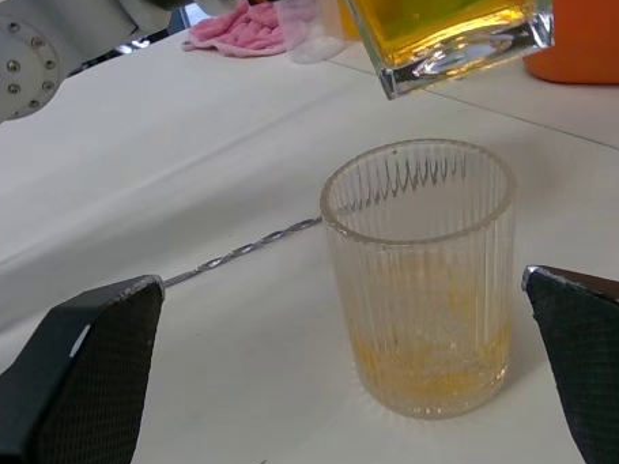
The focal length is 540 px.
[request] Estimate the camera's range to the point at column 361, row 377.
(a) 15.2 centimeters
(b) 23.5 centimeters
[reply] b
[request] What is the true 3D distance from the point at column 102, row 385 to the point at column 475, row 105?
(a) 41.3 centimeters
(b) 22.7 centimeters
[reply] a
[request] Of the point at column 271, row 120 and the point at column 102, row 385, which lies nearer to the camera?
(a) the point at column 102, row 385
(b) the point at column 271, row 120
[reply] a
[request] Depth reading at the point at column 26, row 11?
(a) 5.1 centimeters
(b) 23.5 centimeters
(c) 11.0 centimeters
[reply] b
